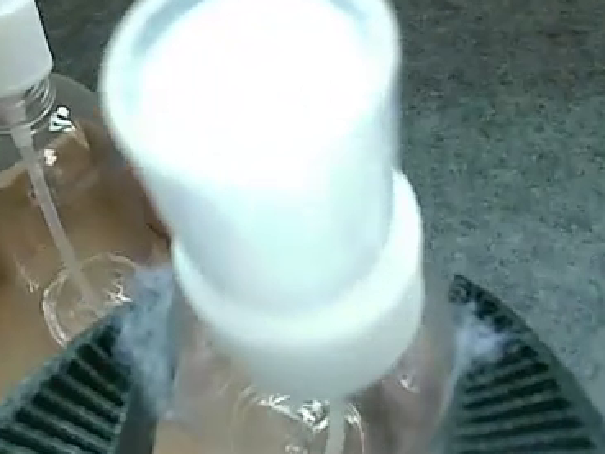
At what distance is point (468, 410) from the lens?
9.9cm

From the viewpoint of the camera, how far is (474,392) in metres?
0.102

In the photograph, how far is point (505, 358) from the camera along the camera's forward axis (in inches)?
4.18

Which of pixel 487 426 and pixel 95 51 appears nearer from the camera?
pixel 487 426

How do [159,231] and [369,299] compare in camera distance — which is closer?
[369,299]

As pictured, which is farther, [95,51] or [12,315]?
[95,51]

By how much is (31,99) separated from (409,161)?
15.5 centimetres

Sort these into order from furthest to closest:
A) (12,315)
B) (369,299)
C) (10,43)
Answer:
(12,315)
(10,43)
(369,299)

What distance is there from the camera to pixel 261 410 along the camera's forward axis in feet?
0.368

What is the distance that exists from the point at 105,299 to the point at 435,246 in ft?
0.362

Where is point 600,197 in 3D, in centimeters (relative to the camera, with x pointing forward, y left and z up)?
(26.6, -10.1, 1.0)

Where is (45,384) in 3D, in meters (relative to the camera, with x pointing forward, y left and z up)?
(0.100, 0.035, -0.022)

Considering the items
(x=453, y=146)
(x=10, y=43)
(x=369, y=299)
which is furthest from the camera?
(x=453, y=146)

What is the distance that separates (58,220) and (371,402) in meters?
0.096

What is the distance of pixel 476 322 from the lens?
0.110 metres

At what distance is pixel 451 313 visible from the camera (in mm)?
111

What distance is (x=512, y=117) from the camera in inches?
11.22

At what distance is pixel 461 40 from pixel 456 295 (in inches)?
8.47

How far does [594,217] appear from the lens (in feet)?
0.860

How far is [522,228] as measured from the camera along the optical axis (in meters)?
0.259

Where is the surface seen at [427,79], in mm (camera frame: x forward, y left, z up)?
(294, -48, 58)

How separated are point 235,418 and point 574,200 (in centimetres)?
18.8
